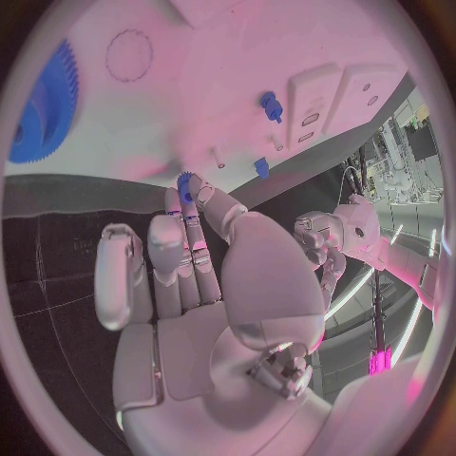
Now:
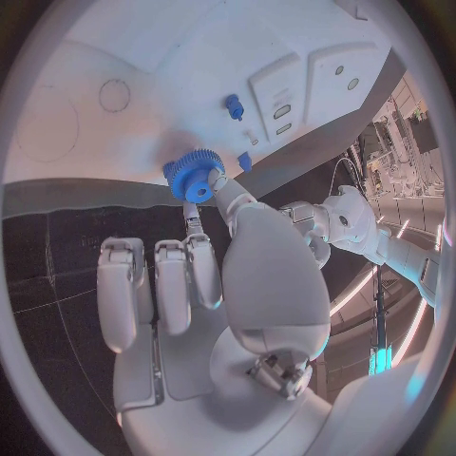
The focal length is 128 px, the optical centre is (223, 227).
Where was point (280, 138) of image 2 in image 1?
[300, 145]
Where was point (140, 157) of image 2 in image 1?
[149, 152]
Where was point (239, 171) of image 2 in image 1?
[252, 177]
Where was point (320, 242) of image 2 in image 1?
[337, 253]
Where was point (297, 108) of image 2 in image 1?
[323, 118]
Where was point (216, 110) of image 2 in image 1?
[249, 107]
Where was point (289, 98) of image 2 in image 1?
[320, 106]
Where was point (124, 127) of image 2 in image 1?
[135, 107]
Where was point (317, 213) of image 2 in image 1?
[332, 223]
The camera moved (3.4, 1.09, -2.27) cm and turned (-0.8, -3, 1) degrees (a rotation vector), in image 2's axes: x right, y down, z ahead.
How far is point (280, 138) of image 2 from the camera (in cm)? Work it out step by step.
Match in image 1: (300, 145)
Lens distortion: too large to triangulate
Estimated depth ~ 18.9 cm
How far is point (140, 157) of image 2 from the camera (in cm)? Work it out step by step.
Match in image 1: (149, 152)
Lens distortion: too large to triangulate
Estimated depth ~ 12.0 cm
